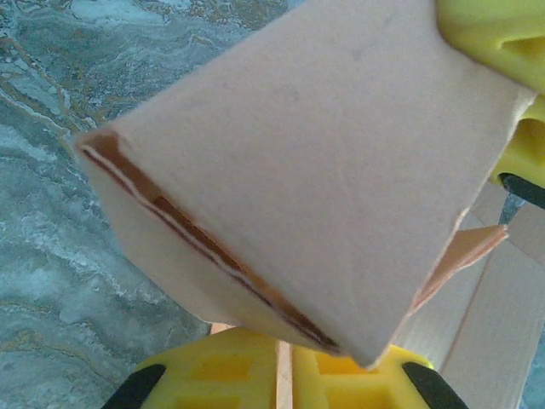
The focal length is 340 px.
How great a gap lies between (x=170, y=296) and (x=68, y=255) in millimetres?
40

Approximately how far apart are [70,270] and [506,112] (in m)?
0.134

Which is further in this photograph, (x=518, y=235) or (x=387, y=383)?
(x=518, y=235)

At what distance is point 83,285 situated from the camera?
11.8 cm

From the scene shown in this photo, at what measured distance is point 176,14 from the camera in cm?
16.7

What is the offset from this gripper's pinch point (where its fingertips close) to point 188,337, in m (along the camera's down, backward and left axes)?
(0.015, -0.032, 0.034)

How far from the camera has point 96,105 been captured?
0.139 m

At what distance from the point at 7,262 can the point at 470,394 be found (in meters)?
0.208

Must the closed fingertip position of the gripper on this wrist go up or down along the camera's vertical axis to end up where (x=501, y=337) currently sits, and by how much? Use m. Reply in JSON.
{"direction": "down", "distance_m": 0.037}

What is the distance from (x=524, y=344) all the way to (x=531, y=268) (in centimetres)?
4.6

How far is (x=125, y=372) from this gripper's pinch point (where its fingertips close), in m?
0.063

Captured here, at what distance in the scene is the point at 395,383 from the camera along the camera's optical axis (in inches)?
2.22

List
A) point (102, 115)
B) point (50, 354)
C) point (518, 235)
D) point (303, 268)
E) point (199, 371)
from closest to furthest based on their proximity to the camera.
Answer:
point (303, 268) < point (199, 371) < point (50, 354) < point (102, 115) < point (518, 235)

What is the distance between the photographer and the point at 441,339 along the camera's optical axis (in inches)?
6.57

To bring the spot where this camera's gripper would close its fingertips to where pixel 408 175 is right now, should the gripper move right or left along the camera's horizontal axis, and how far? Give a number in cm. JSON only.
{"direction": "right", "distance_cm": 1.8}

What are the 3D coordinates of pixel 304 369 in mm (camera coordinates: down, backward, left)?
(30, -61, -5)

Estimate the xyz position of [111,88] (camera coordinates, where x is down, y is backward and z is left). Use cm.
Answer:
(-5.1, -14.4, 7.1)

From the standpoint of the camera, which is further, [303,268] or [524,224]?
[524,224]

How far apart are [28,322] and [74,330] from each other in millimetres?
14

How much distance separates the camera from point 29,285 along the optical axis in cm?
11.3

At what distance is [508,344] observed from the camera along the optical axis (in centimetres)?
18.0

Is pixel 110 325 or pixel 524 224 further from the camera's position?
pixel 524 224

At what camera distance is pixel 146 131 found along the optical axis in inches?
1.88

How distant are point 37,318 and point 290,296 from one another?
0.110 m

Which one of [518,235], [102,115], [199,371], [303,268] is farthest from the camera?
[518,235]

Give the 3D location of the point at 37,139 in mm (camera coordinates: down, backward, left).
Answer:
(-25, -127, 92)

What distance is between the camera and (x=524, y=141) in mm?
68
